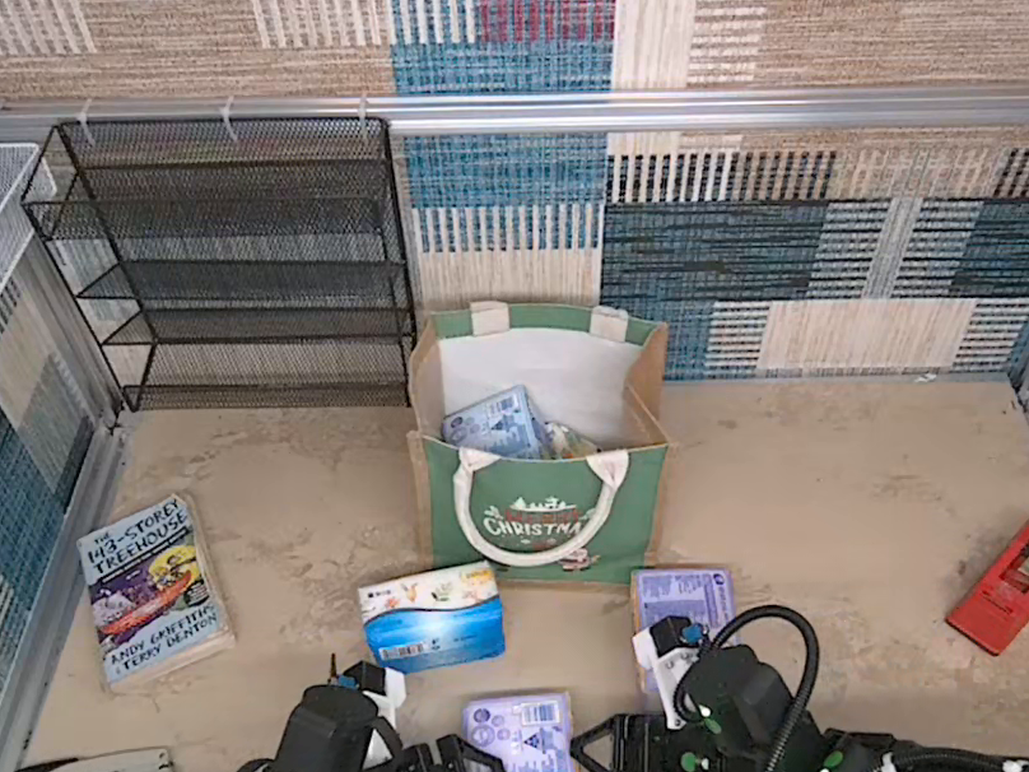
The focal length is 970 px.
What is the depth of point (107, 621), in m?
1.002
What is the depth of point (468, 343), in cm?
99.3
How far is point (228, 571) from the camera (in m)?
1.064
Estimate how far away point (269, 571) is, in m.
1.067
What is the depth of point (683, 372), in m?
1.266
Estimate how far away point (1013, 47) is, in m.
0.934
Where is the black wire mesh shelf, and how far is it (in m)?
(209, 255), 1.117 m
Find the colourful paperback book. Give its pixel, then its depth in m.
(157, 605), 1.007 m
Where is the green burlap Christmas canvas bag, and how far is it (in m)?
(539, 440), 1.002 m
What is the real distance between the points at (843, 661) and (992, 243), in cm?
52.7
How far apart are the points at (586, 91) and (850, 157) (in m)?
0.297
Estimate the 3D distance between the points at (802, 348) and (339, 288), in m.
0.587
